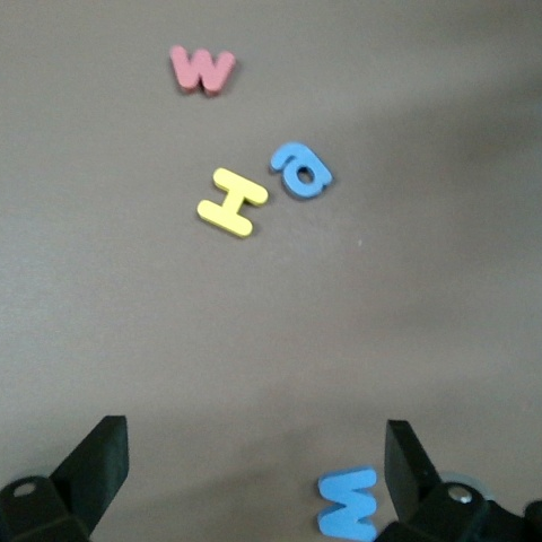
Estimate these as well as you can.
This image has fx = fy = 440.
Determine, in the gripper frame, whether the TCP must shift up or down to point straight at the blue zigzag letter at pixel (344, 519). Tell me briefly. Go down.
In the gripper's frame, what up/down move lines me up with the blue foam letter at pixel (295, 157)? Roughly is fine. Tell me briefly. It's 12 cm up.
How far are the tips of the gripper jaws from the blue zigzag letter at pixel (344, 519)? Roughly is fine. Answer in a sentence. The straight-line distance between the gripper tips and the blue zigzag letter at pixel (344, 519) is 11 cm.
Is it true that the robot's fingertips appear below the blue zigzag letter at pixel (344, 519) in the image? No.
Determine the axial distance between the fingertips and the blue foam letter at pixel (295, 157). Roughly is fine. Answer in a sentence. The axial distance from the jaws to the blue foam letter at pixel (295, 157) is 10 cm.
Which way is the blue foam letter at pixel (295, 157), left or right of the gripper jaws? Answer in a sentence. Compared with the jaws, the blue foam letter at pixel (295, 157) is off to the right.
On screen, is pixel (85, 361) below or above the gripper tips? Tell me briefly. In the picture, pixel (85, 361) is above the gripper tips.
